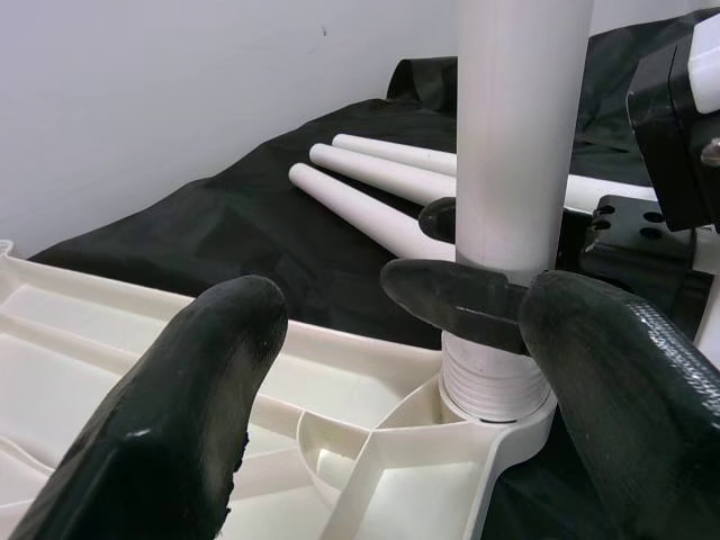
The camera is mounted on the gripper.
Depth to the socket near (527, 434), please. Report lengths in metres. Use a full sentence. Relative to the camera, the socket near (527, 434) sits at a depth of 0.186 metres.
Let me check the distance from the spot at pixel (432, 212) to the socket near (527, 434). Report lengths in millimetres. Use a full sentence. The vector from the spot at pixel (432, 212) to the socket near (527, 434) has a length of 105 millimetres.
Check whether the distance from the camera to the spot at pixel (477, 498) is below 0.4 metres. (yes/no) yes
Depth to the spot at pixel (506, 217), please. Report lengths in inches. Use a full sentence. The spot at pixel (506, 217) lies at roughly 5.6 inches from the camera.
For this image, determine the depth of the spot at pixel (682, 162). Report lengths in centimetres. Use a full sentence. The spot at pixel (682, 162) is at a depth of 12.0 centimetres.
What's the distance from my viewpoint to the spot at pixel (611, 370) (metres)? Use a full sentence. From where the picture was taken, the spot at pixel (611, 370) is about 0.069 metres away.
